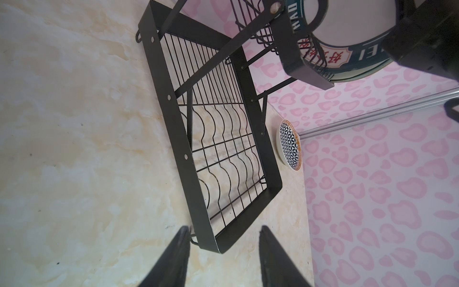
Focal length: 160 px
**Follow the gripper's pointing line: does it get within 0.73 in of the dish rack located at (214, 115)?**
no

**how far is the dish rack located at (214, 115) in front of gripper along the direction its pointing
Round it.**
13 in

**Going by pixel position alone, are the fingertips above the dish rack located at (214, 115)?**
no

